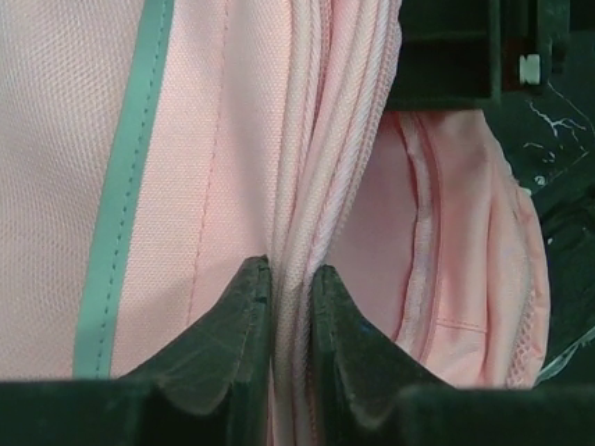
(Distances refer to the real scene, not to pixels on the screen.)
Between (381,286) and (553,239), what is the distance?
0.176 m

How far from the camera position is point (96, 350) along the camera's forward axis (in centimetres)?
15.8

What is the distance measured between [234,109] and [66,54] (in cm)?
5.2

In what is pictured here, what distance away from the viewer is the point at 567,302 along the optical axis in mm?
387

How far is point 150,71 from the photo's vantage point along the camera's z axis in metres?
0.162

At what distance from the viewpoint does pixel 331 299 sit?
115 mm

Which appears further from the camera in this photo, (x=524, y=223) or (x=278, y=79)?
(x=524, y=223)

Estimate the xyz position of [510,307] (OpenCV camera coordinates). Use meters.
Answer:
(0.093, 0.037, 0.262)

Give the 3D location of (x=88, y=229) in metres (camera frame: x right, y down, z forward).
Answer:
(-0.056, 0.002, 0.162)

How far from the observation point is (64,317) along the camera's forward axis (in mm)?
163

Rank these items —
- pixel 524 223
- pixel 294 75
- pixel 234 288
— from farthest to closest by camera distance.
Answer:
pixel 524 223 → pixel 294 75 → pixel 234 288

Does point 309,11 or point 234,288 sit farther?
point 309,11

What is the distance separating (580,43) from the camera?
410 millimetres

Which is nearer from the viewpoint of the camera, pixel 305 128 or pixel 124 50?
pixel 305 128

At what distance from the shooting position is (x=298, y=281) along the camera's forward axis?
0.436 ft

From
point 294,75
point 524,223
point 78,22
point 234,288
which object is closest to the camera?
point 234,288

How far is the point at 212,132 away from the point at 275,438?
7.8 centimetres

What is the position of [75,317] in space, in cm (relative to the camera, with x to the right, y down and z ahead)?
(-6.0, 2.5, 16.2)

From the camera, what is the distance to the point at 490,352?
0.260 metres

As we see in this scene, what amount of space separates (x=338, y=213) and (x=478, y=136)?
164 mm

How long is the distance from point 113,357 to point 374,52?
102 mm

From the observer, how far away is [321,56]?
0.474 ft

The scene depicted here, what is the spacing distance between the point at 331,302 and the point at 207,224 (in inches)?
2.19
